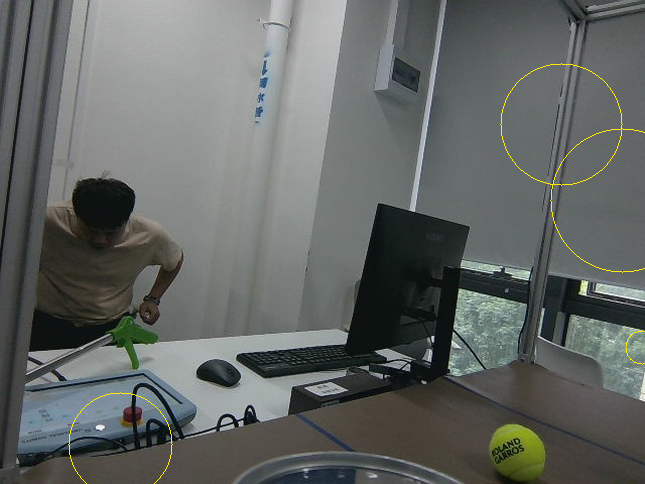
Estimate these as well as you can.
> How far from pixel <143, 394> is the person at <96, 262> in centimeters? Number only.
67
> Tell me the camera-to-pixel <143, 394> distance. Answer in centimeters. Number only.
87
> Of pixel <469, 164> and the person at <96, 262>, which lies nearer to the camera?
person at <96, 262>
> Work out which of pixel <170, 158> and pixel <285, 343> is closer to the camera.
pixel <285, 343>
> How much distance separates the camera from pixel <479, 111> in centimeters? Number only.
272
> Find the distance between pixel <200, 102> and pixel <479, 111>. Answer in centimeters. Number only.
158
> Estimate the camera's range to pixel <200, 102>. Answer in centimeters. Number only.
249
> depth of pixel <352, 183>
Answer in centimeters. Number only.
254
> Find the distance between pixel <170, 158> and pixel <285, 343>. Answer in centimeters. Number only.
141
